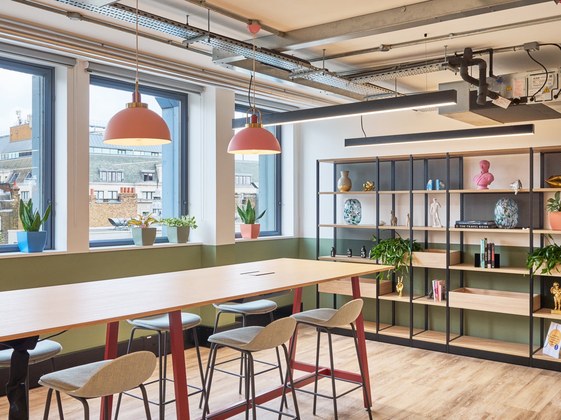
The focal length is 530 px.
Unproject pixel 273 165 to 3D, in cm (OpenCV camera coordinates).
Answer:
(-10, -59, 722)

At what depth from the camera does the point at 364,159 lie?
6.37 metres

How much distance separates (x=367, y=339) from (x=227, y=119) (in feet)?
9.60

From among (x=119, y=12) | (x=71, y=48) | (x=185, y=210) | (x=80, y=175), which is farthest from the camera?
(x=185, y=210)

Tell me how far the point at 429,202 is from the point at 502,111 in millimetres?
1883

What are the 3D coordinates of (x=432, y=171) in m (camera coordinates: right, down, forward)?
(1.71, -0.44, 6.18)

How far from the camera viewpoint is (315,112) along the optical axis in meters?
4.33

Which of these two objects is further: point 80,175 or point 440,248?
point 440,248

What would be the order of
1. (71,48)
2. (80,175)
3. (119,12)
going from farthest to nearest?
(80,175) > (71,48) > (119,12)

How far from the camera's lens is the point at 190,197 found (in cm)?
584

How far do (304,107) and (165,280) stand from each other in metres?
3.90

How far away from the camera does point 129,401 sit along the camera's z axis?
3931 millimetres

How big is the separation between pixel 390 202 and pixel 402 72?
2.13 m

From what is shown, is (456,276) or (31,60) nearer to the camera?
(31,60)

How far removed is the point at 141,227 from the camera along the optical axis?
16.7 feet

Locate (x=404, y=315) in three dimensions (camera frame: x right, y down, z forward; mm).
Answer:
(1452, 1236, 6324)

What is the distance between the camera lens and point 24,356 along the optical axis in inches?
89.6

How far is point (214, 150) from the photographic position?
565 cm

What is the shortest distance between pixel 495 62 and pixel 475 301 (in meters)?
2.27

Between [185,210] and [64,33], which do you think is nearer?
[64,33]

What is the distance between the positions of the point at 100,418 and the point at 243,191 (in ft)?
12.8

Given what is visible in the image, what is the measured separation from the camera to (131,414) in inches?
145

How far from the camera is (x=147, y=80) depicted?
16.9 feet
